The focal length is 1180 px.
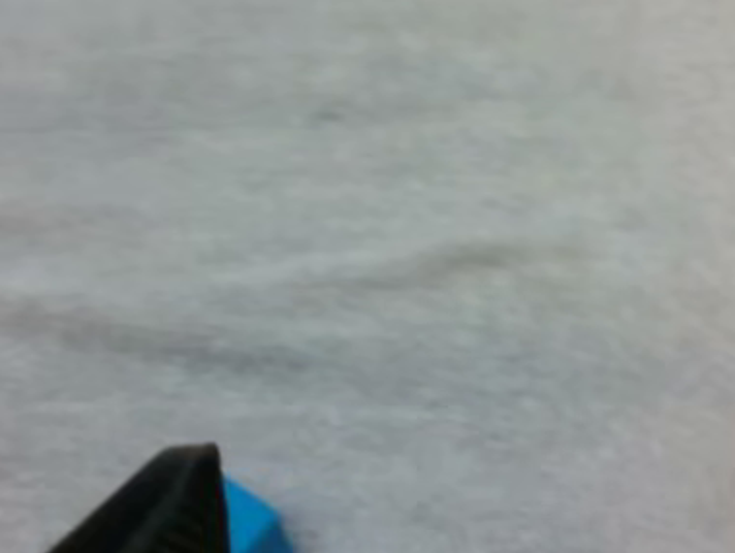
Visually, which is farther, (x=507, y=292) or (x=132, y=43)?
(x=132, y=43)

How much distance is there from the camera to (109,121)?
57.9 cm

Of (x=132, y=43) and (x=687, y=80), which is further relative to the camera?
(x=132, y=43)

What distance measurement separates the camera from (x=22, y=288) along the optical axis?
0.52 m

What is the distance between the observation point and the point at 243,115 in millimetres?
568

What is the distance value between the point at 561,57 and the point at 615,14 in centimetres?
3.9

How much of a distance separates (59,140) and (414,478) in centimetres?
25.7

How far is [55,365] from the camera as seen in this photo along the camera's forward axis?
492 mm

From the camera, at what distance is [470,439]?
441 mm

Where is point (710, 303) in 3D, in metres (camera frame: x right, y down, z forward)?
(0.136, 0.011, 0.462)

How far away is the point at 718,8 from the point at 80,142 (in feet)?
1.03

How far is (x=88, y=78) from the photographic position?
1.969 feet

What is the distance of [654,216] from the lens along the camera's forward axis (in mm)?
494

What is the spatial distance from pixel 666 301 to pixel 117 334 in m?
0.23

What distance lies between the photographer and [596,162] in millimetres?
517

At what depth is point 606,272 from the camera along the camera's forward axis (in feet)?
1.57

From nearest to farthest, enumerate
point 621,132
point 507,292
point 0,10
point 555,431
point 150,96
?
1. point 555,431
2. point 507,292
3. point 621,132
4. point 150,96
5. point 0,10

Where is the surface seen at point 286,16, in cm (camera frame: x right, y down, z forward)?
(-4.2, -13.3, 60.8)

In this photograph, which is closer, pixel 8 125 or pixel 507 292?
pixel 507 292

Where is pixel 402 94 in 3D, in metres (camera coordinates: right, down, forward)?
(0.017, -0.087, 0.561)

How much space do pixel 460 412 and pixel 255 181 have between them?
0.517ft

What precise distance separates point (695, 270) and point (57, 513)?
0.27 meters

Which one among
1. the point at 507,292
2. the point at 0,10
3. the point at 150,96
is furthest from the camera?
the point at 0,10
